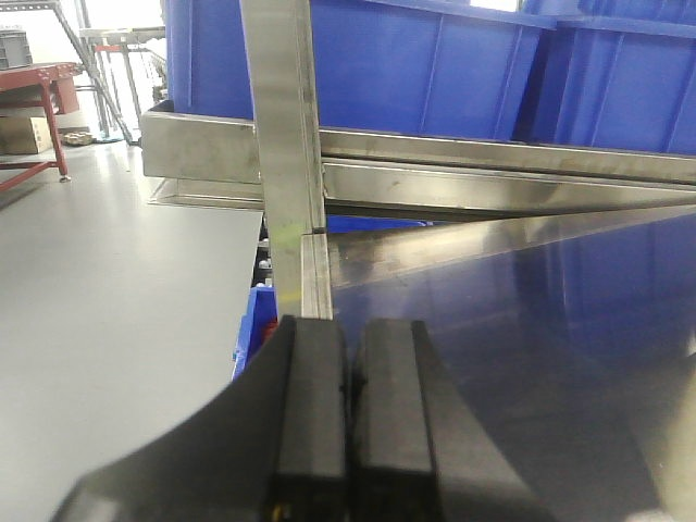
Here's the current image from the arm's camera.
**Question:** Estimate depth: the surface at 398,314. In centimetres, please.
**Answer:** 40.3 cm

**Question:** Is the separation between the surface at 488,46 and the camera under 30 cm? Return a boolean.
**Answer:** False

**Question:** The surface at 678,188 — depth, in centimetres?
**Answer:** 61.1 cm

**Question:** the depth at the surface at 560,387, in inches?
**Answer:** 12.6 in

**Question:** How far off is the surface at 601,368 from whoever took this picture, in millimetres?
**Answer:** 337 mm

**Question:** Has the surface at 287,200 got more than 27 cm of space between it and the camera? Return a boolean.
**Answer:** True

